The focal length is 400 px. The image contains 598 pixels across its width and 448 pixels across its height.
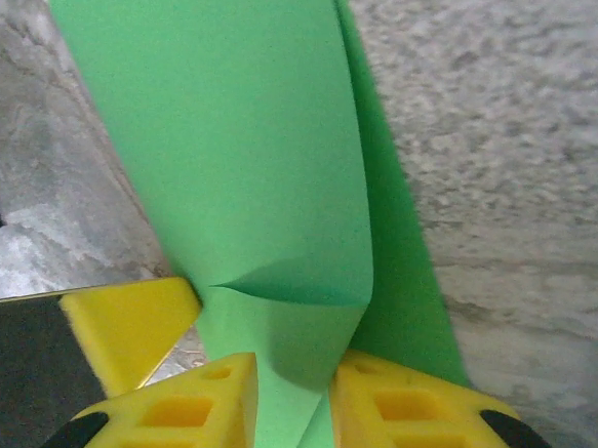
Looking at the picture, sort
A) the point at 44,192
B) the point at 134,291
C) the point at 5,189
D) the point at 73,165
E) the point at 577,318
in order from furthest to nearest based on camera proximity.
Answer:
the point at 5,189 → the point at 44,192 → the point at 73,165 → the point at 134,291 → the point at 577,318

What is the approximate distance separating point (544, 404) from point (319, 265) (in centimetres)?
4.9

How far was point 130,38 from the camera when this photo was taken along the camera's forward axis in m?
0.11

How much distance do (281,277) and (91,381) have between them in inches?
2.37

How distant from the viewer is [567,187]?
5.6 cm

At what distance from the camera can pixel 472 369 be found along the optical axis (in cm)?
7.7

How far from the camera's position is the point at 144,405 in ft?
0.22

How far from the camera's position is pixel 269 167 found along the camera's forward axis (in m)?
0.09

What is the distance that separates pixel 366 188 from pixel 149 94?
0.07 meters

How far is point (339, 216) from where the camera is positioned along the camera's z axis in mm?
84

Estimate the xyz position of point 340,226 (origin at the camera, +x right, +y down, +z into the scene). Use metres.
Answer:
(0.009, 0.000, 0.084)

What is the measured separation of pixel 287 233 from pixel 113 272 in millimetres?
124

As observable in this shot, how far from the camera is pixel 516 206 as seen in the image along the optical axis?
61 mm

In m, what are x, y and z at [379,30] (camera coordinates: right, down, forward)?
(0.013, -0.031, 0.064)

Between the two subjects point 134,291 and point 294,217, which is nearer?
point 294,217

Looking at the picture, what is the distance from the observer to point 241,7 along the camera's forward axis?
80mm

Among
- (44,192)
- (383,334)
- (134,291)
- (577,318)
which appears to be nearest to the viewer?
(577,318)

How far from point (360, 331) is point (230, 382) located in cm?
3.3

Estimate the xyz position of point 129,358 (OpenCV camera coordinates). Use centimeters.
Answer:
(-4.8, 3.8, 11.3)

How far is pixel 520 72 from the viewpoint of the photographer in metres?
0.05

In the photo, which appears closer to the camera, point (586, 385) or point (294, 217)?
point (586, 385)

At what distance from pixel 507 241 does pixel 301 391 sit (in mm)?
70

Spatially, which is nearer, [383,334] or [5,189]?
[383,334]
